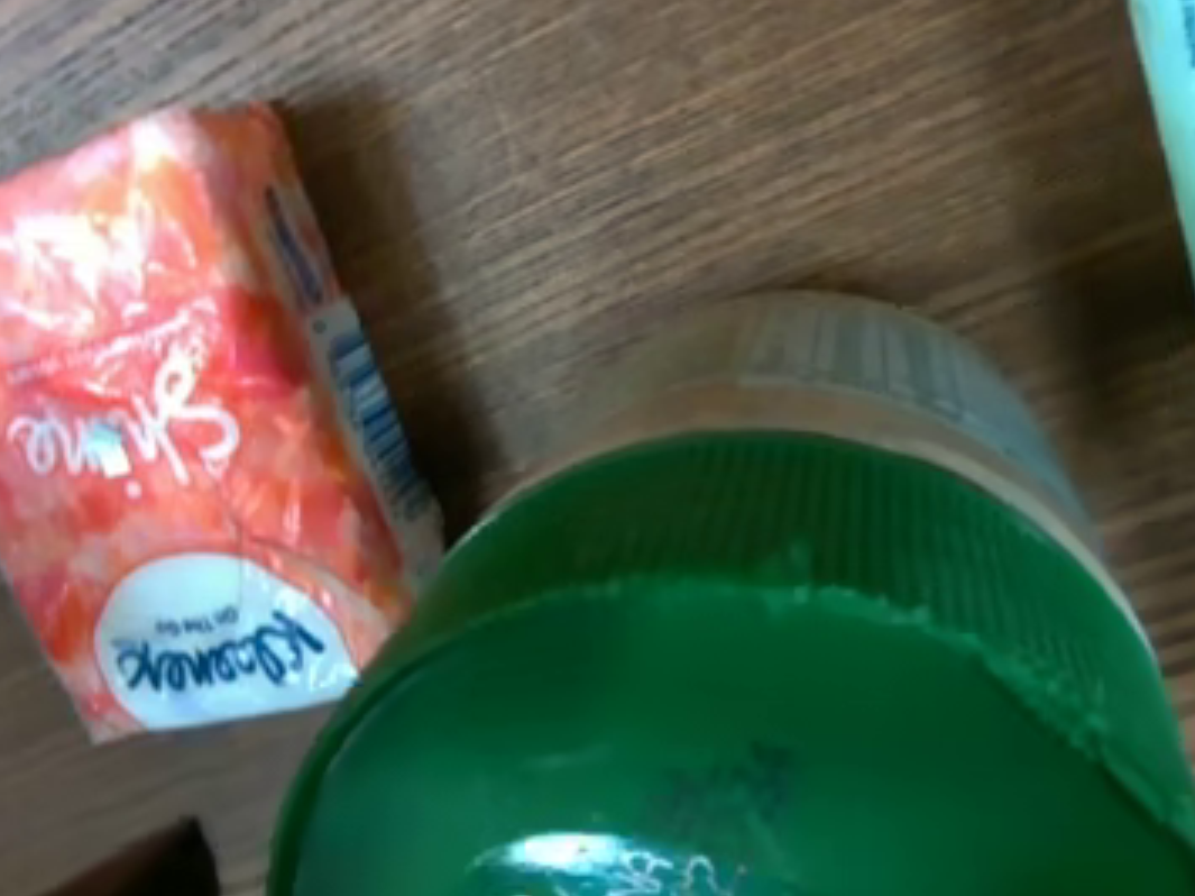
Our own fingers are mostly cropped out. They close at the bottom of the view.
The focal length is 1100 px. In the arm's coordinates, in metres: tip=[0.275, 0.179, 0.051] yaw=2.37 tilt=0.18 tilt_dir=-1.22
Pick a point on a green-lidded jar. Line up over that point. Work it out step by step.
Green-lidded jar: at (752, 789)
Where the gripper would land: (674, 882)
Gap right in the picture ≈ 0.007 m
Gap up in the picture ≈ 0.025 m
Picture right, in the arm's axes = (cos(yaw), sin(yaw)) = (cos(2.37), sin(2.37)) = (-0.717, 0.697)
Picture up, in the arm's axes = (-sin(yaw), cos(yaw)) = (-0.697, -0.717)
Move = gap right · picture right + gap up · picture up = 0.007 · (-0.717, 0.697) + 0.025 · (-0.697, -0.717) = (-0.022, -0.013) m
New position = tip + move = (0.275, 0.179) + (-0.022, -0.013) = (0.253, 0.166) m
Distance to move = √((-0.022)² + (-0.013)²) = 0.026 m
Lined up before moving (within 0.02 m)? 0.026 ≥ 0.02, so no
